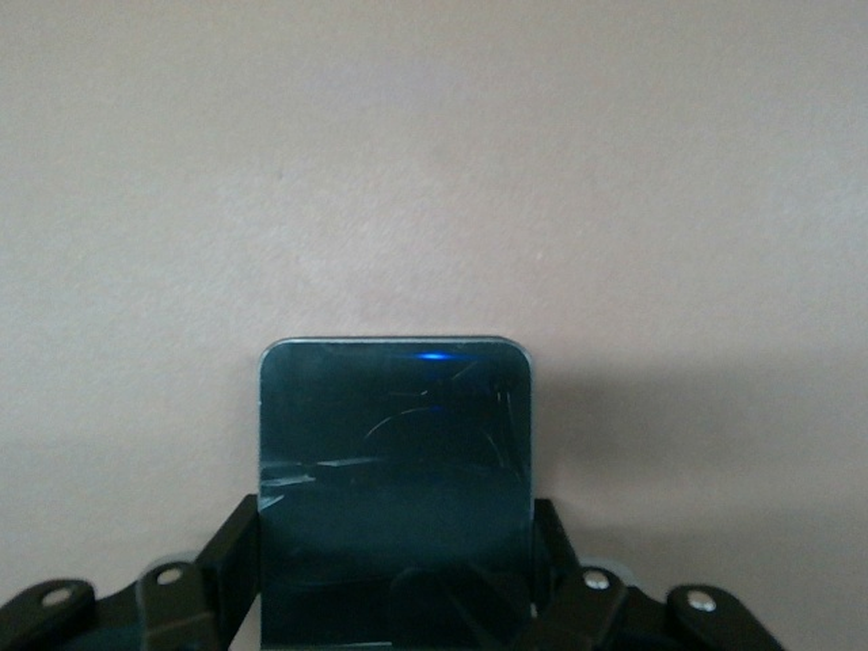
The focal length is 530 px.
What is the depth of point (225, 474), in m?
0.156
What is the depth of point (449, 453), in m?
0.140
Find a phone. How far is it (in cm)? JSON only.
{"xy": [396, 501], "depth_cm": 14.0}
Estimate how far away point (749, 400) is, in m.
0.151
